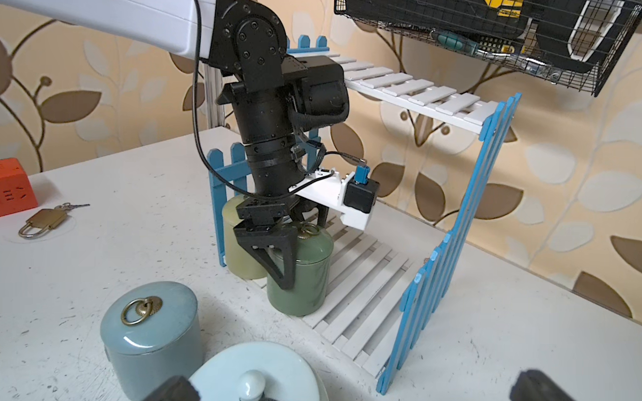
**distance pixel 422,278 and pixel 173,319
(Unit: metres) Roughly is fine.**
0.24 m

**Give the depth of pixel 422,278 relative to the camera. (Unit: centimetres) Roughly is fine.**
Maybe 30 cm.

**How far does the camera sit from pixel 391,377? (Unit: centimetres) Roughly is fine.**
It's 36 cm away.

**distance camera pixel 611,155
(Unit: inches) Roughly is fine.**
About 18 in from the camera.

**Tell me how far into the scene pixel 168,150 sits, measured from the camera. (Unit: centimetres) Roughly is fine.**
It's 81 cm away.

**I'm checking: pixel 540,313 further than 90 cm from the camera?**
Nope

